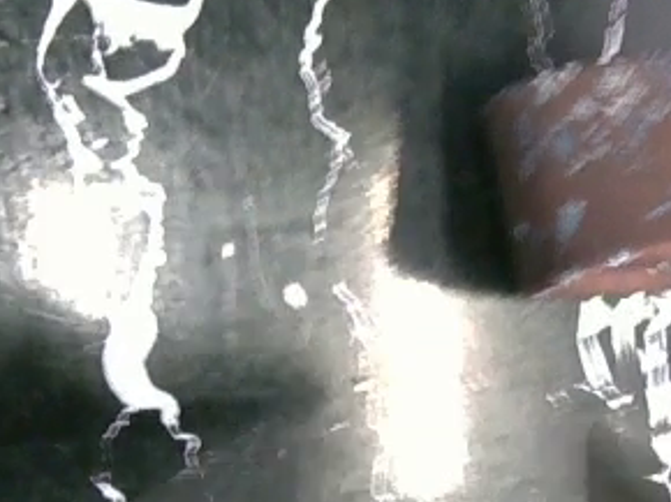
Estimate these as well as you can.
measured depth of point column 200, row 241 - 16.1 centimeters.
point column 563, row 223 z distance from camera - 16.0 centimeters.
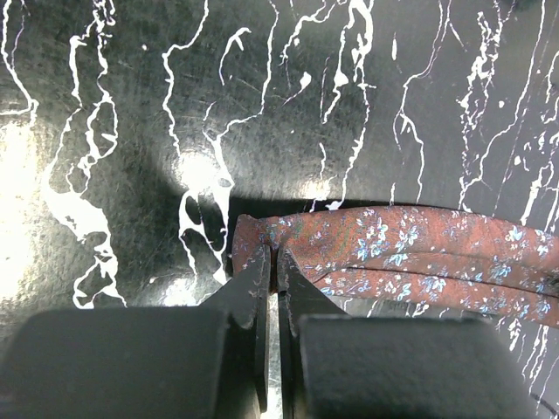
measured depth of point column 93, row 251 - 14.7 centimeters.
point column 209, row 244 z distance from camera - 16.8 centimeters.
